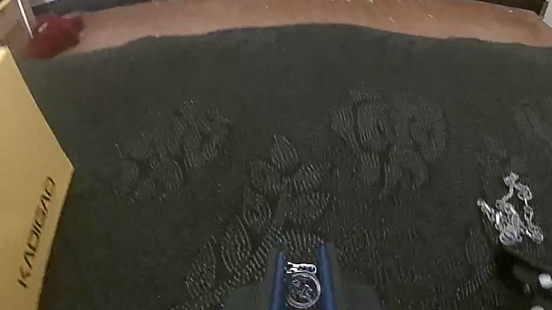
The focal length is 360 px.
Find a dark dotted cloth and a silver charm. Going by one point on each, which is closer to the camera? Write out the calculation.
Dark dotted cloth: at (211, 150), depth: about 24.1 cm
Silver charm: at (303, 275), depth: about 12.3 cm
Depths: 12.3 < 24.1
Closer: silver charm
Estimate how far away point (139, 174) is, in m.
0.227
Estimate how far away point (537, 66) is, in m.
0.331
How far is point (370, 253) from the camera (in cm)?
19.7
